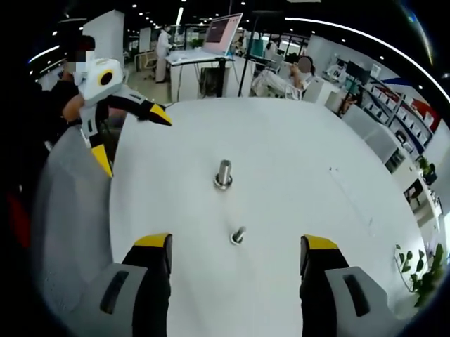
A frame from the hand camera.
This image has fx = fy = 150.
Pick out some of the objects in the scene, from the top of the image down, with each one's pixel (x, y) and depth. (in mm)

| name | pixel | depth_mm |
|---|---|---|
| white chair | [151, 57] | 2684 |
| white desk | [185, 78] | 1629 |
| white desk | [318, 92] | 2366 |
| white chair | [291, 92] | 1812 |
| silver metal bolt | [223, 180] | 277 |
| white desk | [237, 184] | 311 |
| silver metal bolt | [236, 238] | 220 |

